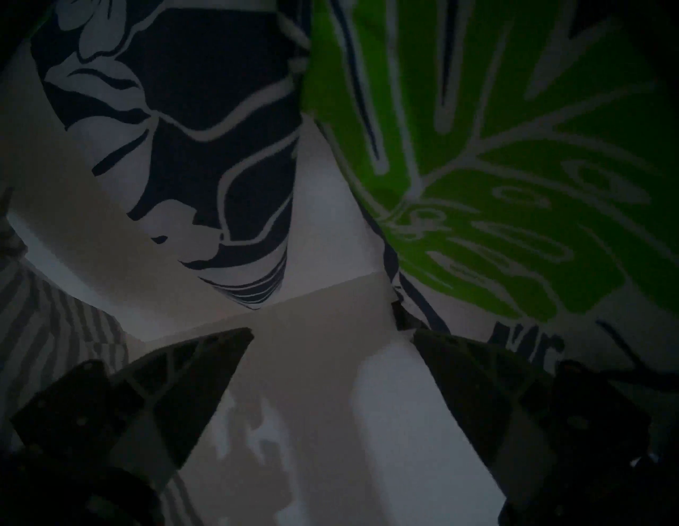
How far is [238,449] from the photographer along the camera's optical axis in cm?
39.9

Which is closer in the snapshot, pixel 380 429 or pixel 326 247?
pixel 380 429

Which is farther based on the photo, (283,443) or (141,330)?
(141,330)

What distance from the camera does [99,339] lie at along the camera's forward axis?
1.509 feet

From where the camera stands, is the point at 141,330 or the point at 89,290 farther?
the point at 141,330

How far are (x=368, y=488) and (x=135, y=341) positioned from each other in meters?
0.594

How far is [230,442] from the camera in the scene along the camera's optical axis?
1.337ft

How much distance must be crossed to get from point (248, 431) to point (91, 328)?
389mm

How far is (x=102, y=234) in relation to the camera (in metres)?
0.353

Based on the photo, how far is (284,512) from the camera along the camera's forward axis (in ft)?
1.062

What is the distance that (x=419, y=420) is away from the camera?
374mm

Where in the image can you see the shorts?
(514,183)

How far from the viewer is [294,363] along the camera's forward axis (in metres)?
0.478

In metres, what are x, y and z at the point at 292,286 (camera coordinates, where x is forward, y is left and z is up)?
(0.549, 0.091, -0.059)

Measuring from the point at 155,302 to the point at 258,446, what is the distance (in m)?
0.344

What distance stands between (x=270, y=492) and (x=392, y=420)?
22.7cm

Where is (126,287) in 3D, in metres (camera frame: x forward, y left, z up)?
(0.444, 0.399, -0.054)

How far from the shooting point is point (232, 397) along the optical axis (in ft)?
1.513
